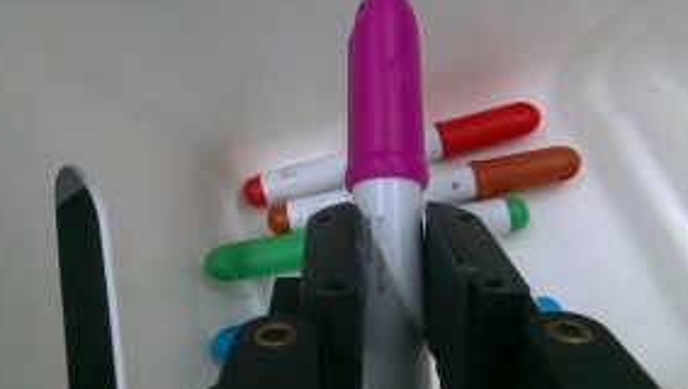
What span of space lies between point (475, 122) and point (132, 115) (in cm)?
13.9

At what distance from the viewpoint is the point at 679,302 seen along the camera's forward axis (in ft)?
0.689

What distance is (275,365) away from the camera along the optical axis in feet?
0.204

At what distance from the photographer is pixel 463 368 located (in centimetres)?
7.2

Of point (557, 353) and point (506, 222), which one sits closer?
point (557, 353)

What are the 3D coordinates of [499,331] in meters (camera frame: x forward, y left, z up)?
(0.071, -0.021, -0.019)

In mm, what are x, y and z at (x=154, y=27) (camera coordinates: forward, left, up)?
(161, 57, 50)

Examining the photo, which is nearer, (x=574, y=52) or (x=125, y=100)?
(x=125, y=100)

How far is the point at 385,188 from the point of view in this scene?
0.322 ft

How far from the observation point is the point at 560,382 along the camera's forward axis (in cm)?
5.9

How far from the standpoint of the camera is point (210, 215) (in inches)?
8.79

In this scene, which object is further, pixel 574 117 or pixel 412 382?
pixel 574 117

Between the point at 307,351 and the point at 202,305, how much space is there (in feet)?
0.477

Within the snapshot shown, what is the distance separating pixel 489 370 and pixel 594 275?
0.549ft

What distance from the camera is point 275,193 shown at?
9.00 inches

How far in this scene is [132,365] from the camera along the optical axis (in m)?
0.141
